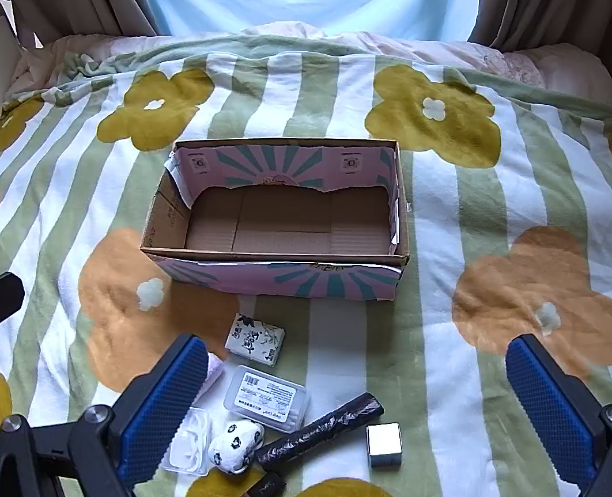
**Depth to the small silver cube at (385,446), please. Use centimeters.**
Close to 31.6 cm.

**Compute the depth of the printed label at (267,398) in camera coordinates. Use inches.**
I'd estimate 14.3 in.

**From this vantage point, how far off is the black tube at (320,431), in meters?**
0.338 m or so.

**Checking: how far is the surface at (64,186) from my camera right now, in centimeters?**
I'd estimate 56.1 cm.

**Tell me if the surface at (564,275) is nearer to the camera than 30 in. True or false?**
true

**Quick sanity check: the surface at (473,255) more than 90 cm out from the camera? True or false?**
false

